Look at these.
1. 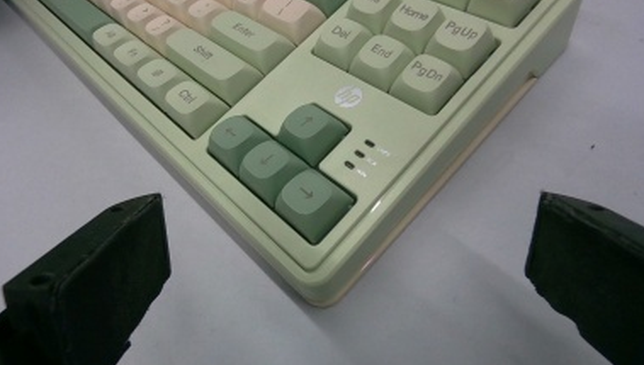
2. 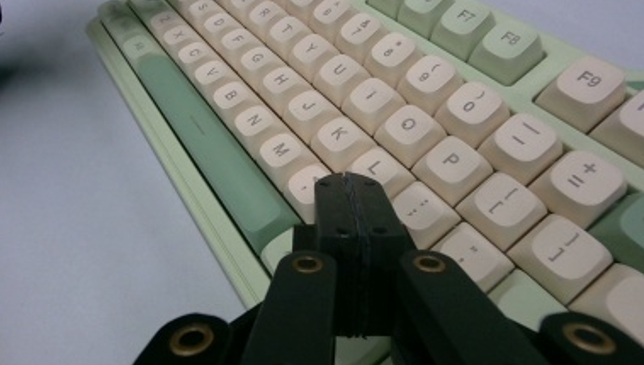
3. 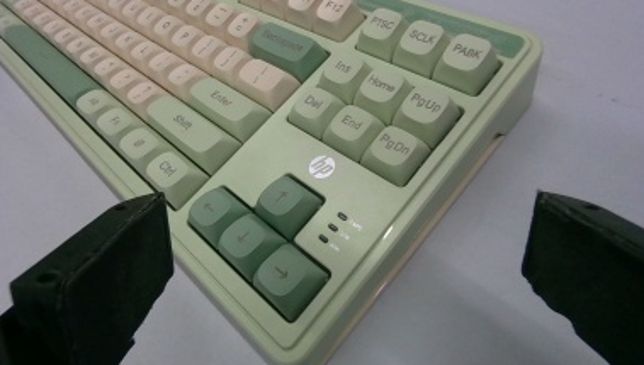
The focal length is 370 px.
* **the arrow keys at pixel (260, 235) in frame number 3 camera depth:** 0.122 metres
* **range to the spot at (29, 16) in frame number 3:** 0.241 metres
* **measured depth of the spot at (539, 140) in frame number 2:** 0.109 metres
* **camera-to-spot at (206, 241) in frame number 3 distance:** 0.131 metres
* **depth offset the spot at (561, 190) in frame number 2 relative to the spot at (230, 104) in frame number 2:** -0.045 metres
